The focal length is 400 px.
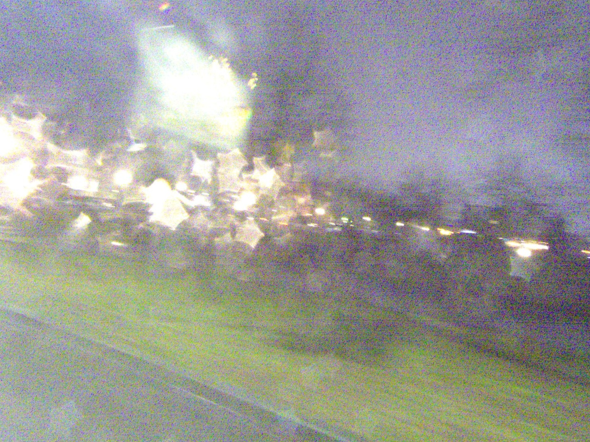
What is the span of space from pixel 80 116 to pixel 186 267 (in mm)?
7304

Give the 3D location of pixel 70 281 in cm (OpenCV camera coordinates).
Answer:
(-379, 99, 694)

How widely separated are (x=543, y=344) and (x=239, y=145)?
18.1ft

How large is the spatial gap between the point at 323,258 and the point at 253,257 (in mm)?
2891

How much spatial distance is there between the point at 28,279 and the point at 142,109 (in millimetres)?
3887

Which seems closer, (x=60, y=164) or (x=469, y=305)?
(x=469, y=305)

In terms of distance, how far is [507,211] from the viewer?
34196 millimetres

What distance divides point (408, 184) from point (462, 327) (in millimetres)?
37019

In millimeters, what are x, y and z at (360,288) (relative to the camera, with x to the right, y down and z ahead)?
(1574, 1556, 9422)

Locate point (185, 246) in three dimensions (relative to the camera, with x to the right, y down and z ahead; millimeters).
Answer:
(-4105, 945, 15245)

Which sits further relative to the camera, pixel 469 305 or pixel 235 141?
pixel 469 305

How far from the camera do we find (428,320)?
6.73 meters

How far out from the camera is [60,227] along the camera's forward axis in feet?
66.7

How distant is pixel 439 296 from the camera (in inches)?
368

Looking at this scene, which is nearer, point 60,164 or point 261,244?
point 60,164

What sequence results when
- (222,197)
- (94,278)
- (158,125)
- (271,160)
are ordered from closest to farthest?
(158,125) < (222,197) < (94,278) < (271,160)

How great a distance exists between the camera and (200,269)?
1035cm

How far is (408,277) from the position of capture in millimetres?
11996

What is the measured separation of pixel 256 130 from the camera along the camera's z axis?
20.1 ft

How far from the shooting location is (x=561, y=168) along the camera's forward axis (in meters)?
10.6

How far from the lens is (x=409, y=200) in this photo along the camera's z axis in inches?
1631

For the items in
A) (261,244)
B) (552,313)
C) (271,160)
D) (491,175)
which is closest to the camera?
(552,313)

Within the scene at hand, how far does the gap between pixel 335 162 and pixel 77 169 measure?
9224mm
